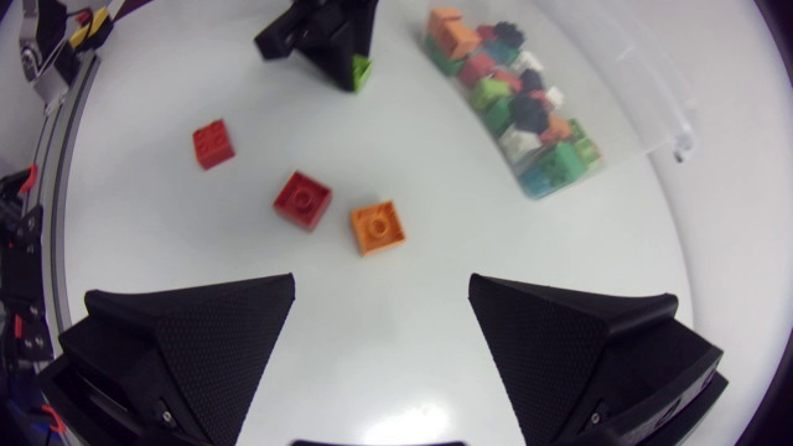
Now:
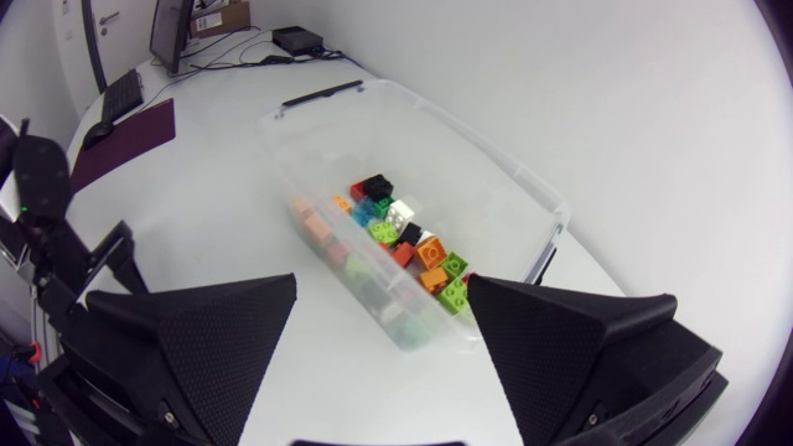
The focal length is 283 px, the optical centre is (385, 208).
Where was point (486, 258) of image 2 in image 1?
[607, 132]
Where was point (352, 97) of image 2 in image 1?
out of view
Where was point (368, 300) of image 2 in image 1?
[514, 118]
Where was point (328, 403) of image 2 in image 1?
[441, 237]
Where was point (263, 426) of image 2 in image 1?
[342, 260]
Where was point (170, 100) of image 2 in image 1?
out of view
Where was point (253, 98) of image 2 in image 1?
out of view
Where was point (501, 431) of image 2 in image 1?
hidden
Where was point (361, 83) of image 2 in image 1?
out of view
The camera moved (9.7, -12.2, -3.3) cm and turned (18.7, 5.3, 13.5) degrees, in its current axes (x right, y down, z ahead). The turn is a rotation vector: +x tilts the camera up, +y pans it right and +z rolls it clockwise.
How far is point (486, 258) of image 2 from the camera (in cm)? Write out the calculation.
Same point in image 1: (607, 132)
Lens distortion: too large to triangulate
Estimated depth ≈ 33.5 cm
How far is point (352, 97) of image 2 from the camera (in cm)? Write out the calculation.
Same point in image 1: out of view, so can't triangulate
Estimated depth ≈ 32.2 cm
